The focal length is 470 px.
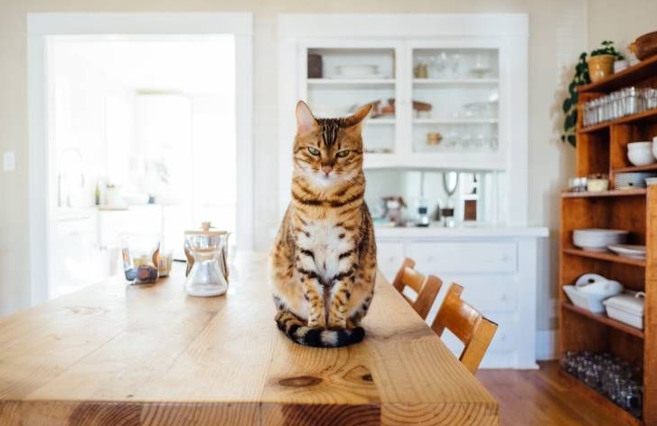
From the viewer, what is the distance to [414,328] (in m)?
0.91

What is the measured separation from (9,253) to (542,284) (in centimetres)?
353

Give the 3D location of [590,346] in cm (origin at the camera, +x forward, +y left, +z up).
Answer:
(277, -153, -78)

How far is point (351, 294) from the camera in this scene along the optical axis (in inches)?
32.8

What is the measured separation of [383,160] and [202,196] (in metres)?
3.90

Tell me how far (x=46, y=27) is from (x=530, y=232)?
3310mm

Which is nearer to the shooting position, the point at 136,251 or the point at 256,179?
the point at 136,251

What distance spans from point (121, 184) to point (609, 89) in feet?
16.2

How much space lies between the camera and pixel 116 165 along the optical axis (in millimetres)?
5515

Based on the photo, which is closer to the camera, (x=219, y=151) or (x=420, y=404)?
(x=420, y=404)

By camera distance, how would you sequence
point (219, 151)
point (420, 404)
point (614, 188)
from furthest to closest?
point (219, 151) → point (614, 188) → point (420, 404)

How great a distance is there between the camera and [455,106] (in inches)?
126

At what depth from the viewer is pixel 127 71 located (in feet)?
17.4

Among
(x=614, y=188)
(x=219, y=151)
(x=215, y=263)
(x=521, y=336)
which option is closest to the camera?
(x=215, y=263)

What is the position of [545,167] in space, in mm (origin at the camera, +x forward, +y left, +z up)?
(3138, -1432, 299)

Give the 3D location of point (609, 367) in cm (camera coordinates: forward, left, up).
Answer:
(247, -146, -80)

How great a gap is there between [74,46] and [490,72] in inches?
147

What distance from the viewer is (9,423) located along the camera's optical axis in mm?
566

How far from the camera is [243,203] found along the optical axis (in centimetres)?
309

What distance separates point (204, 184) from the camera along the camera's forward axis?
6421mm

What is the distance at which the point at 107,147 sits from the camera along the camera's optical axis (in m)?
5.27

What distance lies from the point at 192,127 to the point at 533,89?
4534 millimetres

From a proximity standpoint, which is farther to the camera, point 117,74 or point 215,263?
point 117,74
